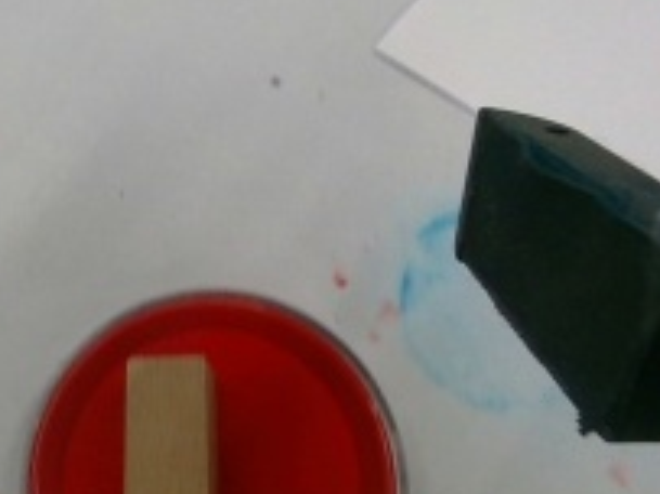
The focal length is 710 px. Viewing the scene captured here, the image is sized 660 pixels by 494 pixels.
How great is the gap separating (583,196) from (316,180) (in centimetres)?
10.1

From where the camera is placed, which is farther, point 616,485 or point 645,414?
point 616,485

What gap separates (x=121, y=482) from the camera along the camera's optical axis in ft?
0.477

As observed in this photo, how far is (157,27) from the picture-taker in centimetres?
20.0

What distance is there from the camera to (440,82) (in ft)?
0.650

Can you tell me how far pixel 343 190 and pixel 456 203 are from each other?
28mm

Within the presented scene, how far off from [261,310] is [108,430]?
1.67 inches

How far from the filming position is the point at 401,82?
0.648 ft

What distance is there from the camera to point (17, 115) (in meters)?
0.188

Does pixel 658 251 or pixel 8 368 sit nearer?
pixel 658 251

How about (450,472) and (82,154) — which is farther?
(82,154)

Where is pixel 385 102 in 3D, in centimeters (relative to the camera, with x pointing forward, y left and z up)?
(19.5, -1.4, 3.9)

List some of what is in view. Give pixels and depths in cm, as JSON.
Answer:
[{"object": "small wooden stamp block", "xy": [170, 456], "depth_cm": 12.5}]

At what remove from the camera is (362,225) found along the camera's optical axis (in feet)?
0.600

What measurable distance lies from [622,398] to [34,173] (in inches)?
5.96

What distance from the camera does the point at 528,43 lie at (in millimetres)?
203

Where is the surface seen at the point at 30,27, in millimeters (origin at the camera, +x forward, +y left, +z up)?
(199, 90, 67)

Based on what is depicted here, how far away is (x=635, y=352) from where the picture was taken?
0.086 m
